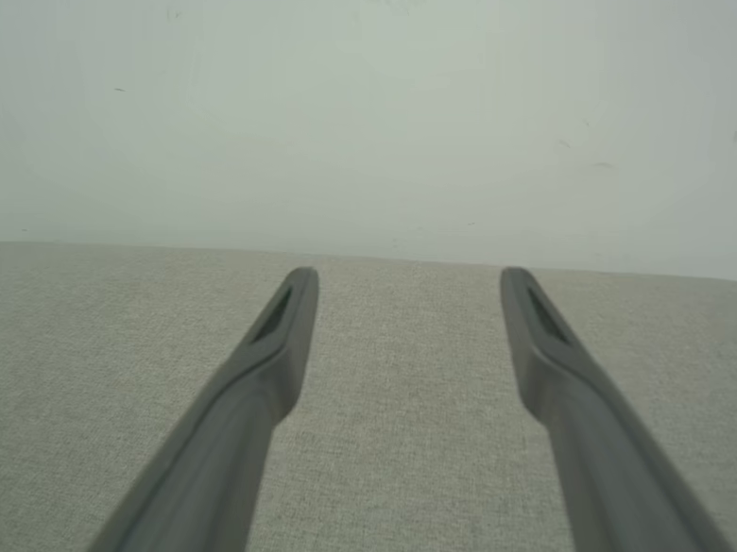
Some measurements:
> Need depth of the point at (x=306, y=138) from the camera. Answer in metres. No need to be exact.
approx. 0.63 metres
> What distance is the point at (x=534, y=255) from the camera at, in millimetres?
approx. 641 millimetres
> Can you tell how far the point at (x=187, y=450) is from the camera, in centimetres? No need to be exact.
approx. 7 centimetres
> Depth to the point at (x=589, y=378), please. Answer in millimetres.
approx. 73 millimetres
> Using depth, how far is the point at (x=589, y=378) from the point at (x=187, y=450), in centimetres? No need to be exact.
approx. 6 centimetres
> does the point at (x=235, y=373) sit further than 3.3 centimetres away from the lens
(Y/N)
Y
